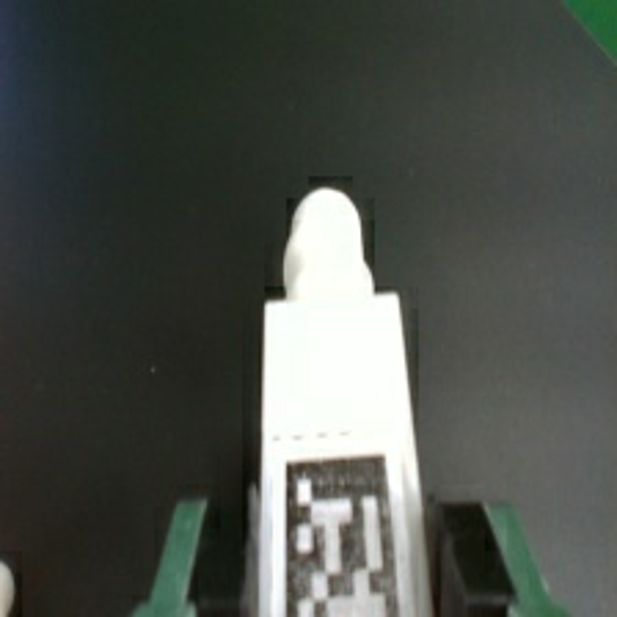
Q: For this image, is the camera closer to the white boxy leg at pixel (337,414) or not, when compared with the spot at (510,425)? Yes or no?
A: yes
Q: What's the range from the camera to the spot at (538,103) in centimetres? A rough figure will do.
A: 17
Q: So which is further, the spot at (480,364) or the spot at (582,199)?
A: spot at (582,199)
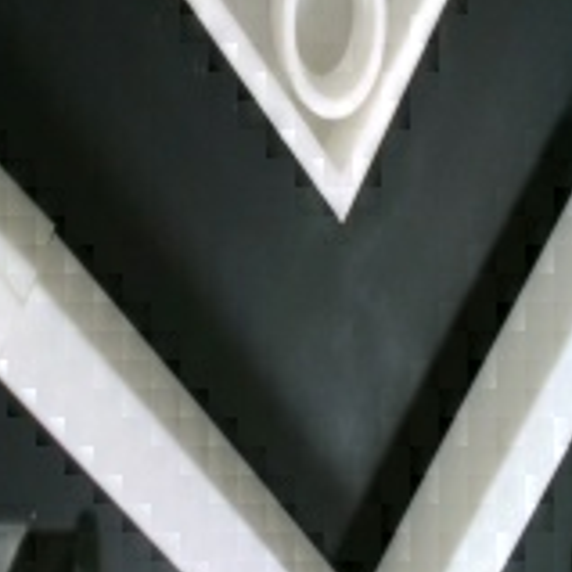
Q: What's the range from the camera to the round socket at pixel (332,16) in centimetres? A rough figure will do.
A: 19
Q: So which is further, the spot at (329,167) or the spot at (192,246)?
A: spot at (192,246)
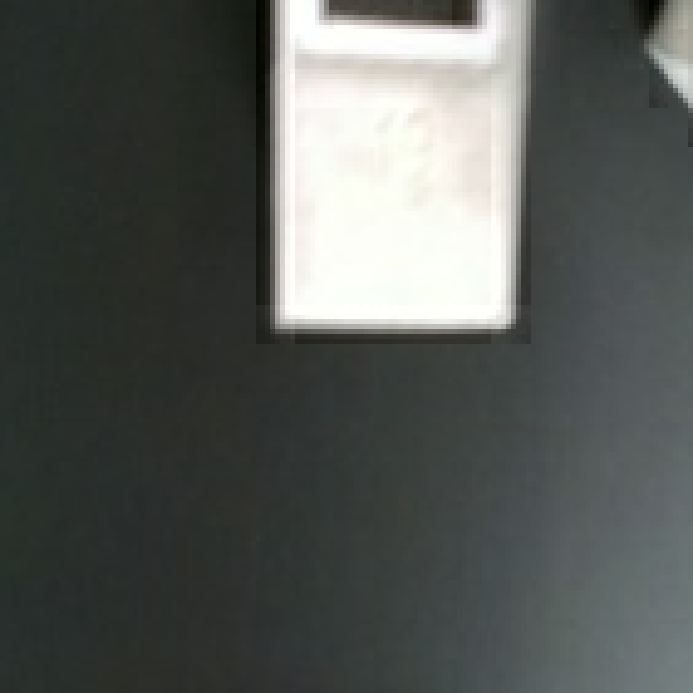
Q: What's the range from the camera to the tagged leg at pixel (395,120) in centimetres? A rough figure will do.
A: 10
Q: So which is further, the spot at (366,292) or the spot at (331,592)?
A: spot at (331,592)
